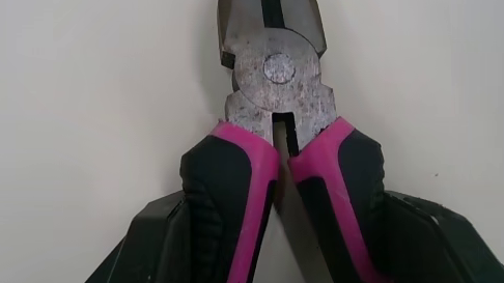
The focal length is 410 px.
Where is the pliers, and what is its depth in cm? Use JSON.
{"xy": [269, 18], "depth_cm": 10.0}
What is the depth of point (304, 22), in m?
0.101
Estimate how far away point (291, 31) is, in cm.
10.0
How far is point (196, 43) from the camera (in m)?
0.118
